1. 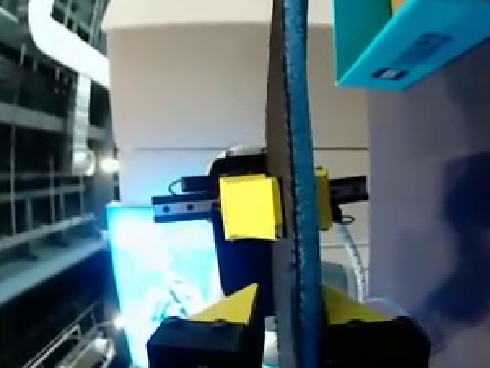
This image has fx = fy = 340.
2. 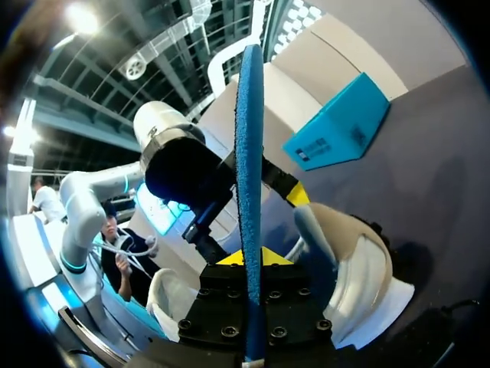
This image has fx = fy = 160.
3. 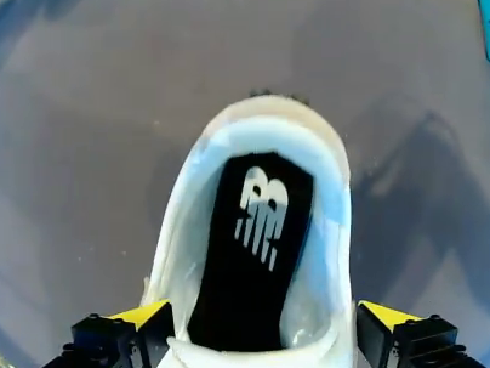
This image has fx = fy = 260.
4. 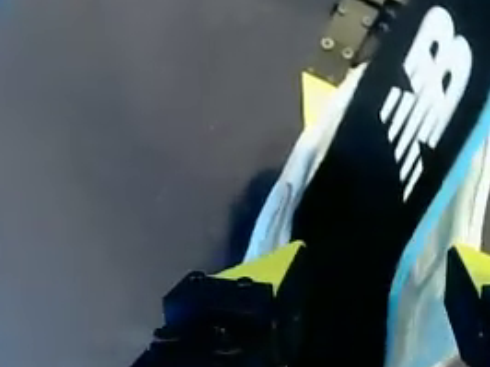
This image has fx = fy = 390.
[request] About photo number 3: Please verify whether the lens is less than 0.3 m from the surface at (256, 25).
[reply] yes
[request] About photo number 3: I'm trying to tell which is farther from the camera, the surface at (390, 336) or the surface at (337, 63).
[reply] The surface at (337, 63) is more distant.
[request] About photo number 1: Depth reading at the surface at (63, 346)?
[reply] Roughly 5.52 m.
